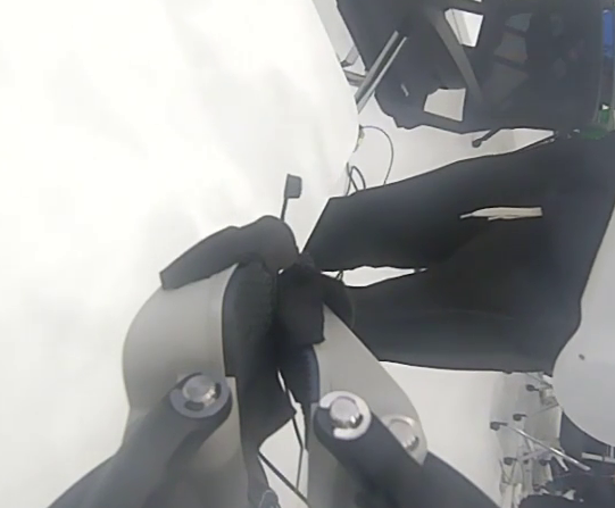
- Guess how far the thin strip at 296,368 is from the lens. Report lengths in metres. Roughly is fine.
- 0.11 m
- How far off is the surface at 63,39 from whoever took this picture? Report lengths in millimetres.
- 322 mm
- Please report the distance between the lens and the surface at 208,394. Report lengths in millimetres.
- 91 mm
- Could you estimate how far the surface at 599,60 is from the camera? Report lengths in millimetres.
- 1308 mm
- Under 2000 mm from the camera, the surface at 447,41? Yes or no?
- yes
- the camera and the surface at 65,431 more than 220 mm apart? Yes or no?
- yes
